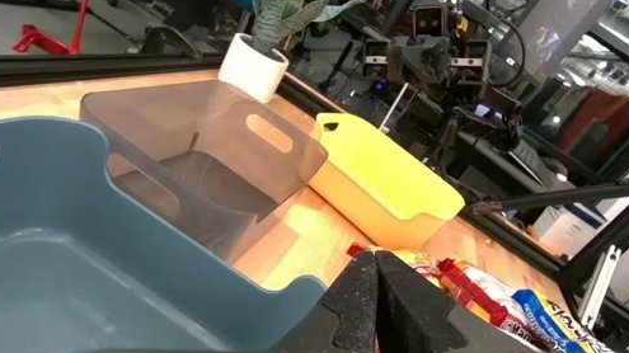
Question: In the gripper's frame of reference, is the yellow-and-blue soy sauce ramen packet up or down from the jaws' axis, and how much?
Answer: About 0.168 metres down.

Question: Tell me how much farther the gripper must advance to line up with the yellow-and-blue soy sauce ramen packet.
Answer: Approx. 0.189 metres.

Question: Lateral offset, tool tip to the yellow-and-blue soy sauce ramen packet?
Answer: 0.177 metres right, more or less.

